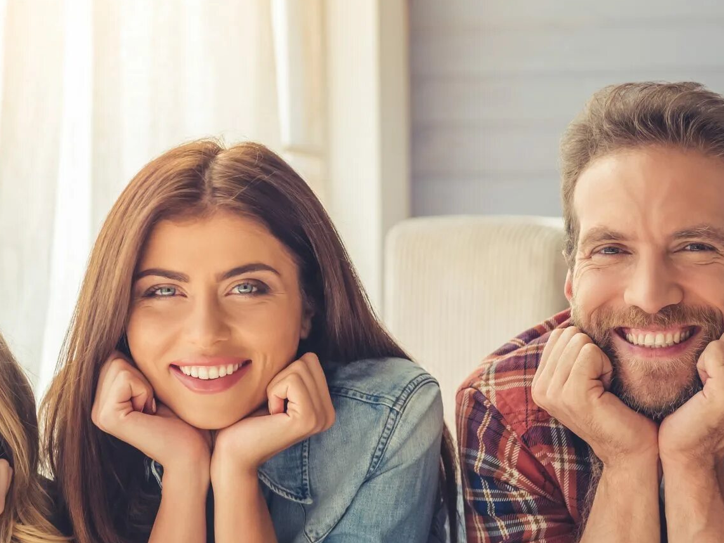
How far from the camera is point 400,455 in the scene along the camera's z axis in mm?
1520

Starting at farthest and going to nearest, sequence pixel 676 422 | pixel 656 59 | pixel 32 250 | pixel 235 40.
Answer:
pixel 656 59 → pixel 235 40 → pixel 32 250 → pixel 676 422

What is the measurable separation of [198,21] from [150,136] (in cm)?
39

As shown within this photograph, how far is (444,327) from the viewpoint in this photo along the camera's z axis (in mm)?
2822

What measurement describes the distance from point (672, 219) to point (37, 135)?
1.45 metres

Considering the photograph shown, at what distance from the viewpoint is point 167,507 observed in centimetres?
146

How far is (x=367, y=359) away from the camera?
5.34ft

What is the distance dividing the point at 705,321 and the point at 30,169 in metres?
1.48

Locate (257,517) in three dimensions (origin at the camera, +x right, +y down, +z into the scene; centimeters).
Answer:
(-10, 24, 144)

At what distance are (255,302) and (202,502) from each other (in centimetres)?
21

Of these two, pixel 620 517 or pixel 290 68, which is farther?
pixel 290 68

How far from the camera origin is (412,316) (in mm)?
2849

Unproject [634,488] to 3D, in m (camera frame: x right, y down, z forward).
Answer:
(0.27, 0.21, 1.39)

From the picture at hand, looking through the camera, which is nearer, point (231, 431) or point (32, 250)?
point (231, 431)

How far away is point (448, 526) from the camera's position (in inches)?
73.5

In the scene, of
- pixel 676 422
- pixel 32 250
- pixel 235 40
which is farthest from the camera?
pixel 235 40

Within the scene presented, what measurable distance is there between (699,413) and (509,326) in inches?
56.0

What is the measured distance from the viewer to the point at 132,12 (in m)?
2.97

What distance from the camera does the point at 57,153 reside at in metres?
2.66

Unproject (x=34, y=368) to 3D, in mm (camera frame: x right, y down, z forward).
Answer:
(-556, 167, 2539)

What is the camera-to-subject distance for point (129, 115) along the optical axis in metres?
2.95

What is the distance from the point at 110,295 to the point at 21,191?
107 centimetres

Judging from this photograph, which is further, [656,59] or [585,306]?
[656,59]
